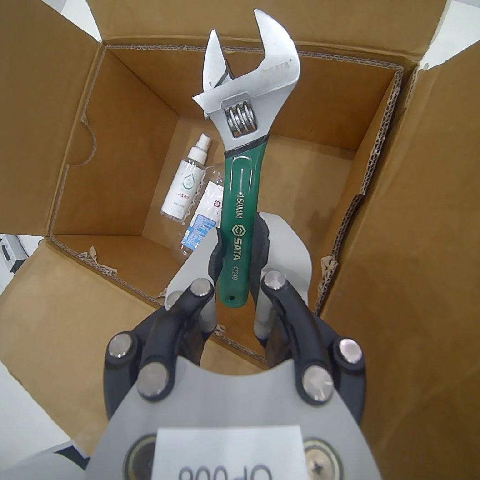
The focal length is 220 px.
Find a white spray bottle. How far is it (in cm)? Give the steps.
Position in the image: (184, 182)
Edges: (171, 219), (207, 135)
Size in the image = sqrt((207 - 171)^2 + (219 - 135)^2) = 91 px
Real size ≈ 13.6 cm
Distance from the camera = focal length * real size / size in the image = 220 * 13.6 / 91 = 32.9 cm
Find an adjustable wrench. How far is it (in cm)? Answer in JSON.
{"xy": [242, 150], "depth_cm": 10.7}
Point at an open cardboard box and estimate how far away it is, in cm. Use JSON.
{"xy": [34, 113], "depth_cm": 20.1}
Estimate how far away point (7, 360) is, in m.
0.189
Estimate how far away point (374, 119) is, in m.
0.176
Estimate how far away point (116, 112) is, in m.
0.268
